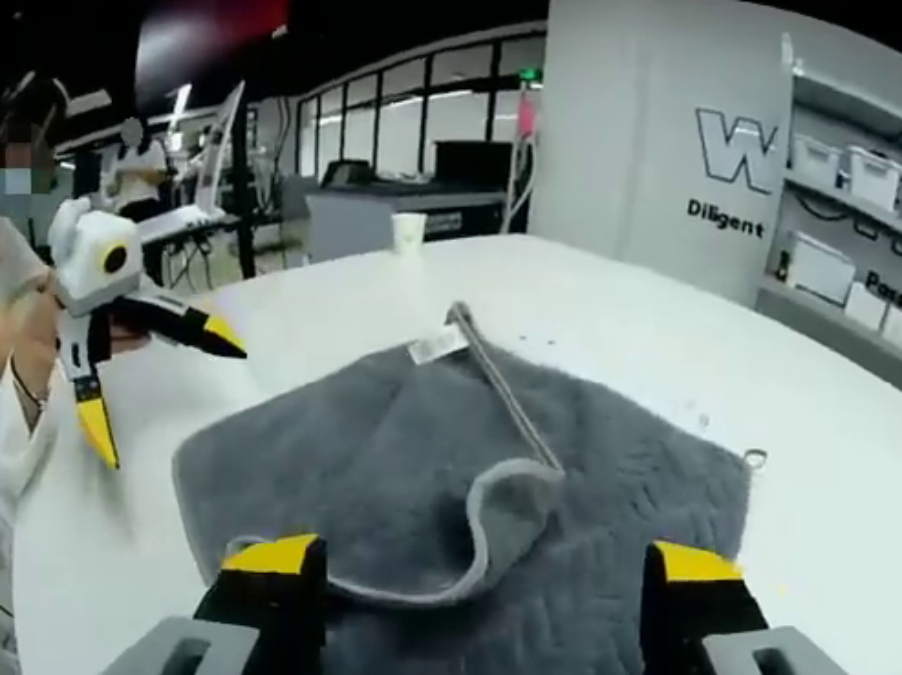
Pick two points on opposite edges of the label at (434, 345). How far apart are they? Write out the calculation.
Physical size ≈ 5.1 cm
Opposite edges: (412, 357), (461, 333)
Size in the image = √((461 - 412)² + (357 - 333)²) = 55 px
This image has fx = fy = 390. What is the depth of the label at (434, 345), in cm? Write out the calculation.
Depth = focal length × physical size / size in the image = 390 × 5.1 / 55 = 36.2 cm
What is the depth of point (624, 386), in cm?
39.2
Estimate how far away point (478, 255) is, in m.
0.835
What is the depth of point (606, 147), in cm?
215.8
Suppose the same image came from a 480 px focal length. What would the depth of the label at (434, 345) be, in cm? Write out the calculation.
Depth = focal length × physical size / size in the image = 480 × 5.1 / 55 = 44.5 cm
